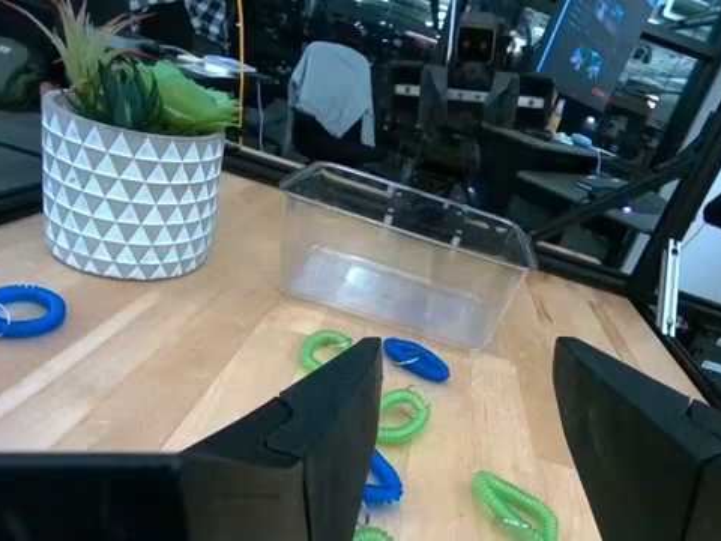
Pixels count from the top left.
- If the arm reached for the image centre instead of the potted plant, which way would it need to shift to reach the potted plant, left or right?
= left
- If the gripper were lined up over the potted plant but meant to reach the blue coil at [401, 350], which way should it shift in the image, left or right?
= right
